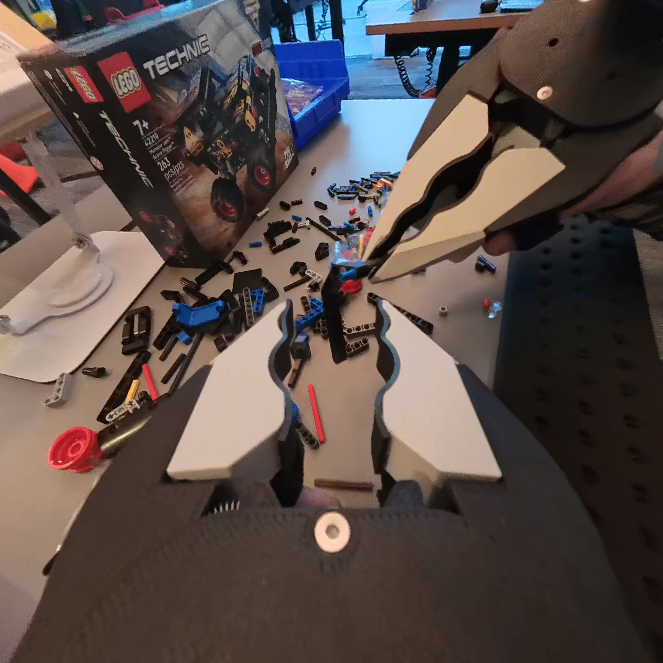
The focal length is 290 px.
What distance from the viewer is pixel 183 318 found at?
281mm

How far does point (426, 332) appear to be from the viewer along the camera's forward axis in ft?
0.83

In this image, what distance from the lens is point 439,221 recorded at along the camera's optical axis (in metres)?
0.15

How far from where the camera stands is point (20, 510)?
0.21 metres

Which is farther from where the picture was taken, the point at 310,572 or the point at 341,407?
the point at 341,407

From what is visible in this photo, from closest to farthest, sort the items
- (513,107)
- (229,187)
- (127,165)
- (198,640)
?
(198,640) < (513,107) < (127,165) < (229,187)

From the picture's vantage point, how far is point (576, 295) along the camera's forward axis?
0.23 metres

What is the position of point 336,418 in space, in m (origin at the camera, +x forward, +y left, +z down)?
(0.220, -0.004, 0.067)

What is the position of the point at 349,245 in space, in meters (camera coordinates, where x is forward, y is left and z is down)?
(0.284, -0.018, -0.085)

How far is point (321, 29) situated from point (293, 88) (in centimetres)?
411.1

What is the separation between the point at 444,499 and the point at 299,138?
1.864 ft

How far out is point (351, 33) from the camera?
3800 mm

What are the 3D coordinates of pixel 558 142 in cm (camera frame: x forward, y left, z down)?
(12.8, -10.3, -8.5)

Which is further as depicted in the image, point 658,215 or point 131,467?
point 658,215

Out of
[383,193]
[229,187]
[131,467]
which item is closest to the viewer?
[131,467]

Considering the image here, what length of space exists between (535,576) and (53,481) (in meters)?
0.31

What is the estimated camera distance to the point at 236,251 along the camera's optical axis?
350 millimetres

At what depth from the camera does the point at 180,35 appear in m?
0.25

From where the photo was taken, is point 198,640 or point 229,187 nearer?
point 198,640

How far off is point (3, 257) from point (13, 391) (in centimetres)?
28.9

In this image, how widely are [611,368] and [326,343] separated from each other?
8.23 inches

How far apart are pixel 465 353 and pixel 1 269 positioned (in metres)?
0.61

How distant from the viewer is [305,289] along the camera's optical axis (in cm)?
30.7
